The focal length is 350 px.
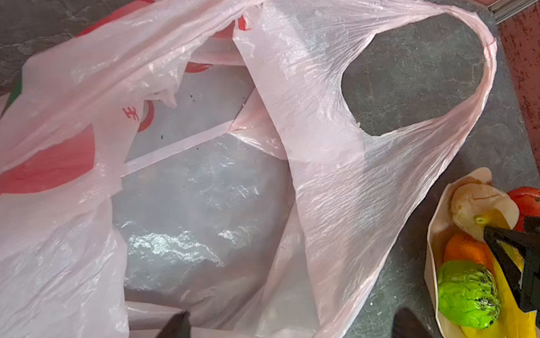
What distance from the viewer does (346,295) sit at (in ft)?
0.929

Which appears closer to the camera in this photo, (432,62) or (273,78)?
(273,78)

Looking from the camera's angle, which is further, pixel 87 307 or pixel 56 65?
pixel 87 307

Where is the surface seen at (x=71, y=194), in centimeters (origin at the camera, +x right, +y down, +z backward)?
(-9.9, 1.1, -18.8)

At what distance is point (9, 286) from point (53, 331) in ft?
0.105

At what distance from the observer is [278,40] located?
10.45 inches

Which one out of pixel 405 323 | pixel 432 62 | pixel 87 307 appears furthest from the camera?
pixel 432 62

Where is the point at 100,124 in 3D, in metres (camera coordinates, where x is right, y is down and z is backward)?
(-0.088, -0.023, -0.191)

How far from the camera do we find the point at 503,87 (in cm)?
66.8

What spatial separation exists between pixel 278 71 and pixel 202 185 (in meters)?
0.130

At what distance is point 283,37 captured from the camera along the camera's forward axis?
265 mm

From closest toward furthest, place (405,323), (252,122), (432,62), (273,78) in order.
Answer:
(405,323), (273,78), (252,122), (432,62)

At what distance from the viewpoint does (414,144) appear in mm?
291

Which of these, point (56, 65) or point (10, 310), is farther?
point (10, 310)

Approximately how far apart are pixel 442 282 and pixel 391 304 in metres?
0.064

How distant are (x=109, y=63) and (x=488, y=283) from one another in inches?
15.65

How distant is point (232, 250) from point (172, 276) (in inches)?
2.25

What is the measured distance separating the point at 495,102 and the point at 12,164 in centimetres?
73.5

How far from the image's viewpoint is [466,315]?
37.3 centimetres

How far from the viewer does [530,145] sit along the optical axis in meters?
0.665

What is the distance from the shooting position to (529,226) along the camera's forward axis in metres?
0.367

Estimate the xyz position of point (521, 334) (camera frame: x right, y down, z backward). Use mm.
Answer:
(265, 160, -374)

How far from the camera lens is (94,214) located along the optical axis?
201 millimetres
